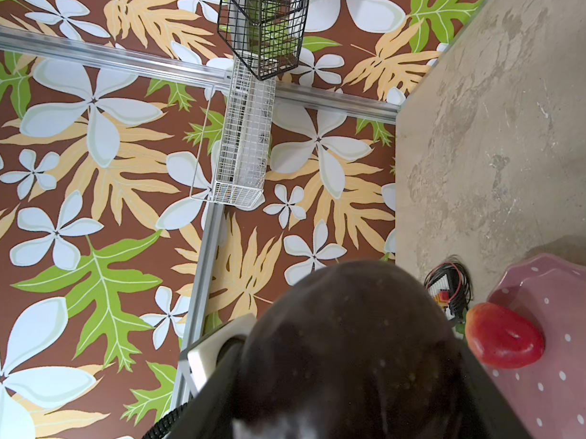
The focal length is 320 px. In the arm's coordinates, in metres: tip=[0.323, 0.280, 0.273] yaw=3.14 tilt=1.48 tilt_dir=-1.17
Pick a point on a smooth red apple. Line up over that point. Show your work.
Smooth red apple: at (503, 341)
Where the gripper would land: right of the picture
Offset right in the picture ~ -0.191 m
Offset up in the picture ~ 0.070 m
Picture right, in the arm's axes = (cos(yaw), sin(yaw)) = (cos(3.14), sin(3.14)) = (-1.000, 0.002)
Picture up, in the arm's axes = (-sin(yaw), cos(yaw)) = (-0.002, -1.000)
Move = offset right * picture right + offset up * picture up = -0.191 * (-1.000, 0.002) + 0.070 * (-0.002, -1.000) = (0.191, -0.070) m
Target = tip + move = (0.323, 0.280) + (0.191, -0.070) = (0.514, 0.210) m
Distance to move = sqrt(0.191**2 + (-0.070)**2) = 0.203 m
Lined up before moving (within 0.02 m)? 0.203 >= 0.02, so no
